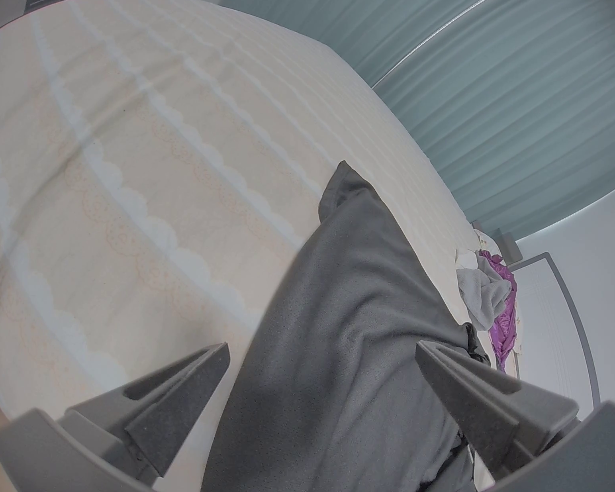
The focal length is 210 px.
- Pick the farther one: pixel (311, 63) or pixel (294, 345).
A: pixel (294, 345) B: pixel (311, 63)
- B: pixel (311, 63)
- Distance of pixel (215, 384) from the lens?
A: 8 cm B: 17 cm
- A: 8 cm
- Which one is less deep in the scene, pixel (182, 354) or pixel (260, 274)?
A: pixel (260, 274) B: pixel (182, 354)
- B: pixel (182, 354)
